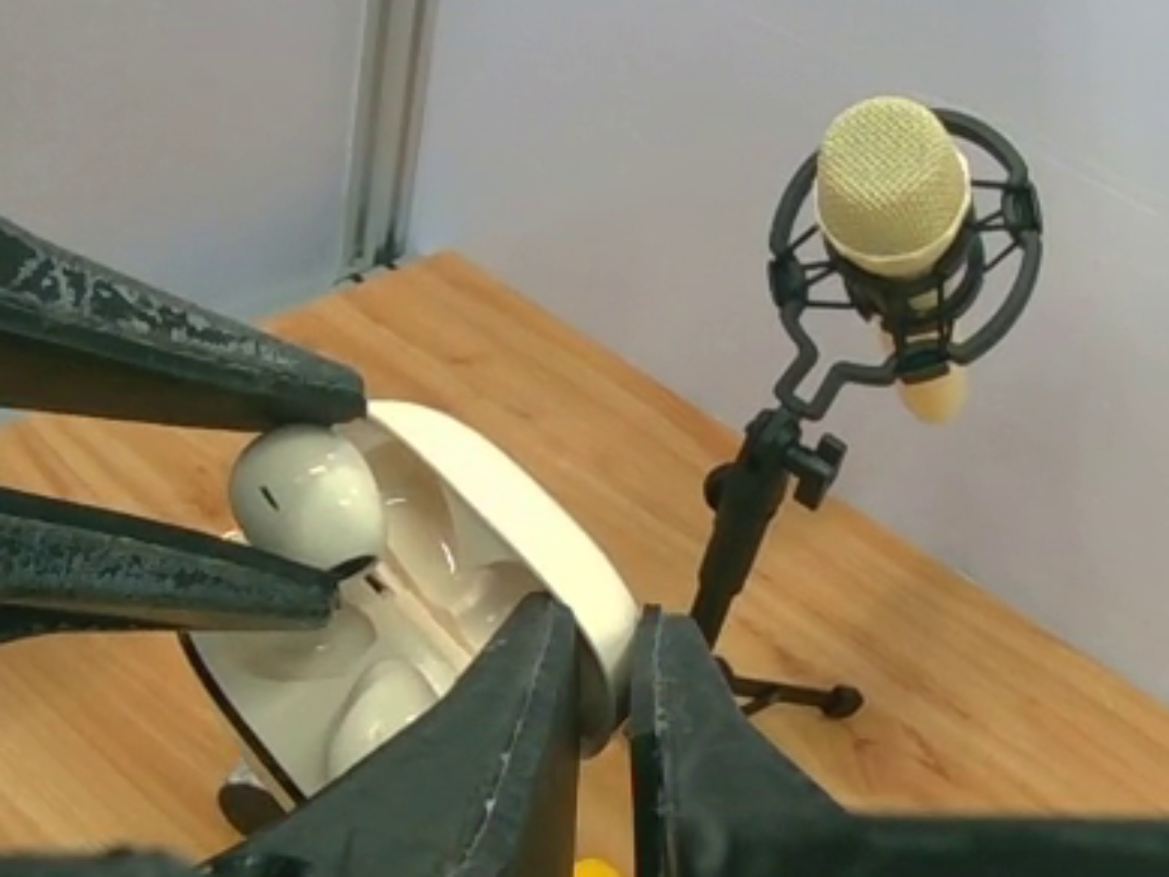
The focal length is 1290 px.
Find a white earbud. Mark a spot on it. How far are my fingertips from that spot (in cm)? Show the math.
Where the fingertips would meet: at (608, 632), depth ≈ 14.9 cm
White earbud: at (305, 497), depth ≈ 13.3 cm
Forward = object depth - fingertip depth = 13.3 - 14.9 = -1.6 cm
Right of the fingertips ≈ -3.1 cm
Down from the fingertips ≈ -1.6 cm
Total distance = sqrt(forward^2 + right^2 + down^2) = sqrt((-1.6)^2 + (-3.1)^2 + (-1.6)^2) = 3.8 cm
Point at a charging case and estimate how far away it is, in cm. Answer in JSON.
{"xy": [332, 686], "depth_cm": 14.3}
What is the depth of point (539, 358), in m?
0.797
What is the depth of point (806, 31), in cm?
65.5
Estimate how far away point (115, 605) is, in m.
0.111
